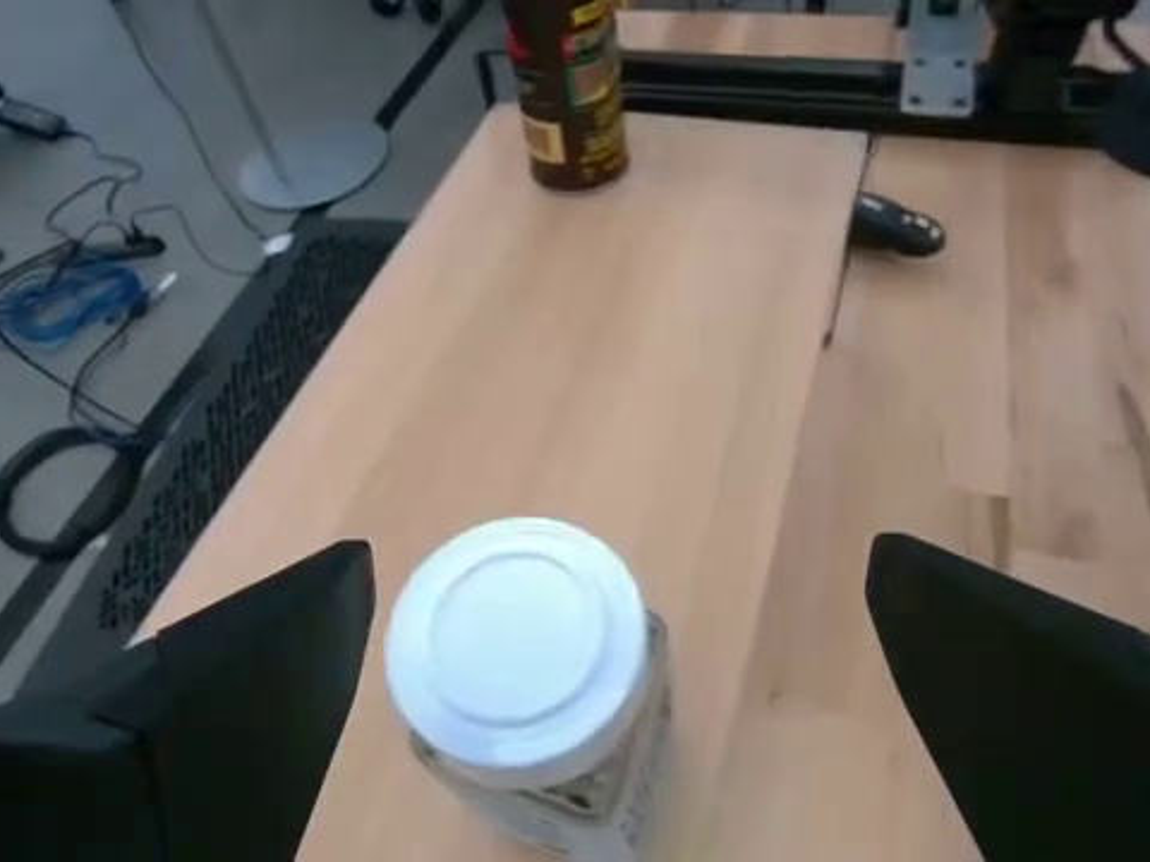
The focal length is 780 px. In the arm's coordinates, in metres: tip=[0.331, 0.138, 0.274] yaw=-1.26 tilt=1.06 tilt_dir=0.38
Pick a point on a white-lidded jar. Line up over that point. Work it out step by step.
White-lidded jar: pixel (516, 652)
Going straight down, the gripper lands at: (643, 652)
Gap right in the picture ≈ -0.021 m
Gap up in the picture ≈ 0.000 m
Picture right, in the arm's axes = (cos(yaw), sin(yaw)) = (cos(-1.26), sin(-1.26)) = (0.306, -0.952)
Picture up, in the arm's axes = (-sin(yaw), cos(yaw)) = (0.952, 0.306)
Move = gap right · picture right + gap up · picture up = -0.021 · (0.306, -0.952) + 0.000 · (0.952, 0.306) = (-0.006, 0.020) m
Goal = tip + move = (0.331, 0.138) + (-0.006, 0.020) = (0.325, 0.158) m
Length of the move = √((-0.006)² + 0.020²) = 0.021 m
Lined up already (within 0.02 m)? 0.021 ≥ 0.02, so no
